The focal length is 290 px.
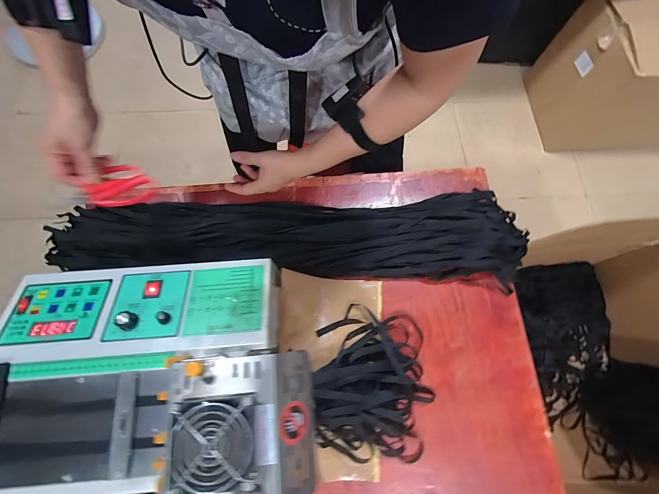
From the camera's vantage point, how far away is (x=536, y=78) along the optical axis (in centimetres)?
126.3

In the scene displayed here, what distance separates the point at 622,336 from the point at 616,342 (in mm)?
28

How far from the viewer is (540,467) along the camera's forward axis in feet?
1.74

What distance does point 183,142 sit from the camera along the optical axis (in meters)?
1.30

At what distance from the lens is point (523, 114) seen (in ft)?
4.29

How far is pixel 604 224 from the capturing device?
64.4 cm

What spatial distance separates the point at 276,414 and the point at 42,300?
42.5cm

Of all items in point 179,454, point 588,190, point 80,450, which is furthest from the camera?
point 588,190

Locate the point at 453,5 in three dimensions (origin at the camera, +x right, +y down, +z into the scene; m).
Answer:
(0.108, -0.210, 0.257)

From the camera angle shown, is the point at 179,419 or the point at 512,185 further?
the point at 512,185

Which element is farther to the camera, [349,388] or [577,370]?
[577,370]

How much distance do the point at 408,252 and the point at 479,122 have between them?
1030mm

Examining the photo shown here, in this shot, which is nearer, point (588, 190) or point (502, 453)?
point (502, 453)

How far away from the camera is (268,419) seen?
314 millimetres

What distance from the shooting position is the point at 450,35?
0.27 m

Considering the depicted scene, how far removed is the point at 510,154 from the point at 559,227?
1.201 ft

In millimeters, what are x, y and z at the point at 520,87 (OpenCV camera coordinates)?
(866, -723, 1336)

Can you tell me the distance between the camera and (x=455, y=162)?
1.27m

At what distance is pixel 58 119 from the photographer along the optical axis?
39.8 centimetres

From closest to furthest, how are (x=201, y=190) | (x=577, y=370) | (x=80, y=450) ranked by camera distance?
(x=80, y=450), (x=201, y=190), (x=577, y=370)

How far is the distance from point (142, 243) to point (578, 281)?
4.207 feet

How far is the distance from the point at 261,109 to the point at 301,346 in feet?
1.52

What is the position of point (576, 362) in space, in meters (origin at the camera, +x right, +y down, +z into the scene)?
(0.832, 0.388, 0.993)
